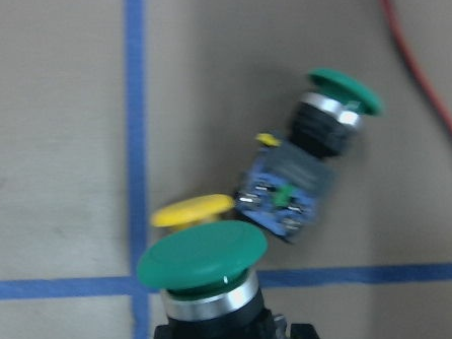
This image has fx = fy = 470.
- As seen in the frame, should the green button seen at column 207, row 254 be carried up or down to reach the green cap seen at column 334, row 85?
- up
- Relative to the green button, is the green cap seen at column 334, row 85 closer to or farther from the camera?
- farther
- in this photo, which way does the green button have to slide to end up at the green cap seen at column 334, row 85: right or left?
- right
